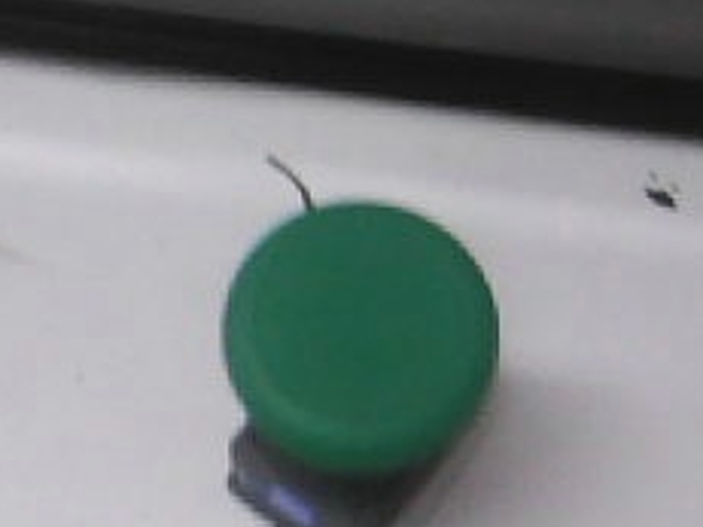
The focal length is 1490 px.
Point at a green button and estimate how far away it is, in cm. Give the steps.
Location: (360, 330)
Endpoints: (226, 339), (497, 339)
Size in the image = 497 - 226 = 271 px
Actual size ~ 3.7 cm
Depth = focal length * actual size / size in the image = 1490 * 3.7 / 271 = 20.3 cm
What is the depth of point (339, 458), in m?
0.203
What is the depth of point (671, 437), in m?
0.278
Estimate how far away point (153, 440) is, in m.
0.271
